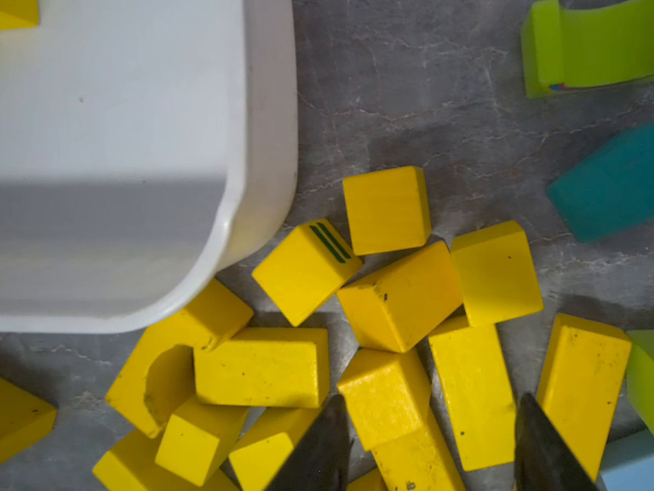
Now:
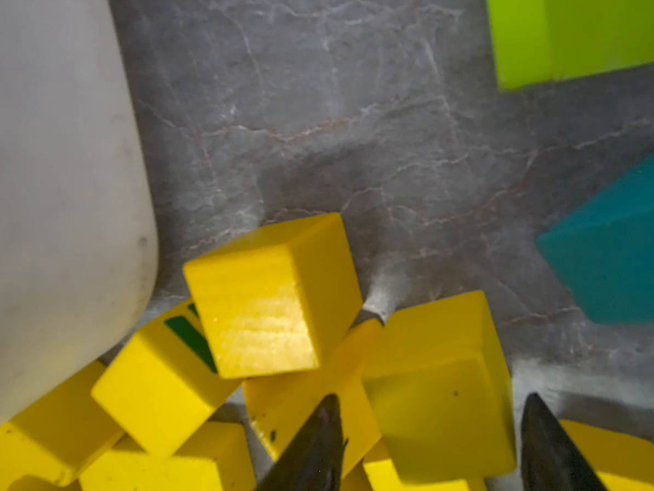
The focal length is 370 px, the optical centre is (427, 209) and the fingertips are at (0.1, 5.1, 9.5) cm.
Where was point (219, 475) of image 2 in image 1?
[317, 355]
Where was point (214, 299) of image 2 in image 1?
[358, 200]
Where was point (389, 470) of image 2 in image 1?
[446, 338]
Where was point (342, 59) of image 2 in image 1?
[434, 73]
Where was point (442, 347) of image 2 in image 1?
[497, 233]
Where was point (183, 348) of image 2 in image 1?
[321, 243]
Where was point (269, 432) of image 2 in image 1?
[383, 294]
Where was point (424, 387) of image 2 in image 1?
[490, 253]
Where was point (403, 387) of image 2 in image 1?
[476, 252]
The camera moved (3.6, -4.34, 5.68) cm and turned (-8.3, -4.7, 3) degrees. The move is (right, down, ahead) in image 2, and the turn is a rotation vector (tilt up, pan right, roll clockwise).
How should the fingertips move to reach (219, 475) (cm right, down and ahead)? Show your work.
Match in image 1: (317, 355)
Lens distortion: small
With the camera's turn undone = (317, 355) rotated by (8.3, 4.7, -3) degrees = (359, 298)
Shift in y = 298 − 475 = -177 px
Pixels from centre = 298 − 209 = 89 px
Depth = (focal length × move down − pixels from centre × move ahead) ÷ shift = (370 × (-4.34) − 89 × 5.68) ÷ (-177) = (-1605.8 − 505.52) ÷ (-177) = -2111.32 ÷ (-177) = 11.9 cm
Right of the camera ≈ -6.7 cm
Down from the camera ≈ 8.0 cm
From the fingertips = (right, down, depth) − fingertips = (-6.7, 8.0, 11.9) − (0.1, 5.1, 9.5) = (-6.8, 2.9, 2.4) cm
If I closed now, would that point be between the fingertips? no
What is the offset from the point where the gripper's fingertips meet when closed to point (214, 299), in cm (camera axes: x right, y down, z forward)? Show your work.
Match in image 1: (358, 200)
Lens distortion: small
With the camera's turn undone = (358, 200) rotated by (8.3, 4.7, -3) degrees = (387, 149)
Shift in x = 387 − 214 = 173 px
Pixels from centre = 387 − 427 = -40 px
Depth = (focal length × move right − pixels from centre × move ahead) ÷ shift = (370 × 3.6 − (-40) × 5.68) ÷ 173 = (1332 − (-227.2)) ÷ 173 = 1559.2 ÷ 173 = 9.0 cm
Right of the camera = (x − centre x) × depth ÷ focal length = (214 − 427) × 9.0 ÷ 370 = -5.2 cm
Down from the camera = (y − centre y) × depth ÷ focal length = (299 − 209) × 9.0 ÷ 370 = 2.2 cm
From the fingertips = (right, down, depth) − fingertips = (-5.2, 2.2, 9.0) − (0.1, 5.1, 9.5) = (-5.3, -2.9, -0.5) cm
If I closed now, would that point be between the fingertips? no
